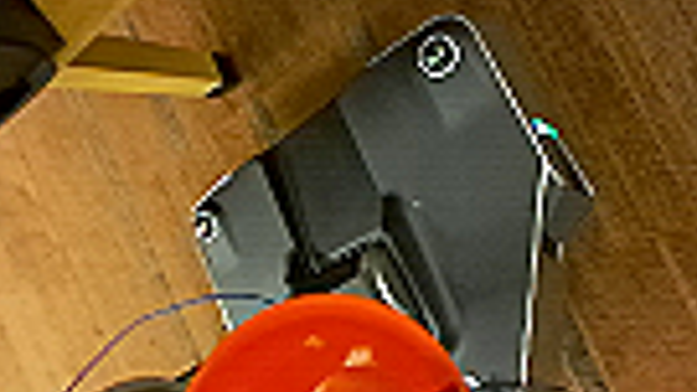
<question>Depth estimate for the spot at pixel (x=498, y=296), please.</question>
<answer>0.588 meters</answer>
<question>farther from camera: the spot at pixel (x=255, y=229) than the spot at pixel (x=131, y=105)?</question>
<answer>no</answer>
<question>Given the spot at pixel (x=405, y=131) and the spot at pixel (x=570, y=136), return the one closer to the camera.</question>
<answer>the spot at pixel (x=405, y=131)</answer>
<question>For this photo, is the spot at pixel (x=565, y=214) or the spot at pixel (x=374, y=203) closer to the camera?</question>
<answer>the spot at pixel (x=565, y=214)</answer>
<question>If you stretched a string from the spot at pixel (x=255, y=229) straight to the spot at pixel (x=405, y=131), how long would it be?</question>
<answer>0.342 meters</answer>
